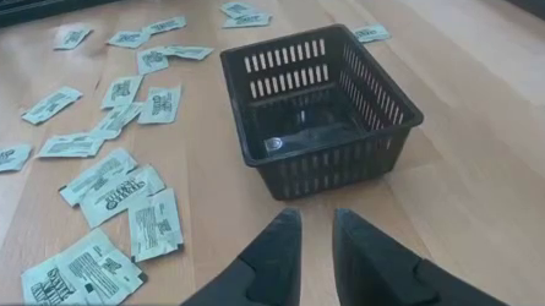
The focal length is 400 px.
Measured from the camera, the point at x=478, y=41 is 40.0 centimetres away.
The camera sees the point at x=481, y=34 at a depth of 40.9 centimetres.
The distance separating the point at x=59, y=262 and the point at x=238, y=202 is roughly 13.0 centimetres.
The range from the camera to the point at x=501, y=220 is 24.4 centimetres.
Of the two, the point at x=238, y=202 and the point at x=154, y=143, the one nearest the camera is the point at x=238, y=202.
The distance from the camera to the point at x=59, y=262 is 26.9 centimetres.
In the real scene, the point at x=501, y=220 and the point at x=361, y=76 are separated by 14.6 centimetres, point to point.
